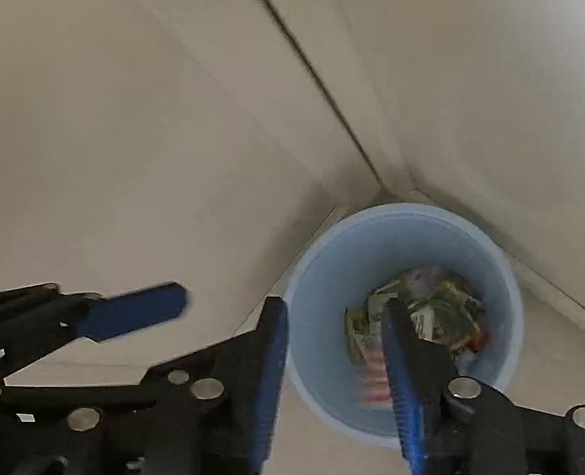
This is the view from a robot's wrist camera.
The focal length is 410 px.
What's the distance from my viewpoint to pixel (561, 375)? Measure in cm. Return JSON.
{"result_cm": 48.9}
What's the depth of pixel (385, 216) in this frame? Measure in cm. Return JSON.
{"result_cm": 41.2}
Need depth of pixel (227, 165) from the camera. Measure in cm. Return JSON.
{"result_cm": 37.0}
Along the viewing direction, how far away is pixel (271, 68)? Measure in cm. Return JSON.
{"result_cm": 32.5}
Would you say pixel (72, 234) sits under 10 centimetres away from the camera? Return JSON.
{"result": false}
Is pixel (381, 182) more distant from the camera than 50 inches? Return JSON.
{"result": false}
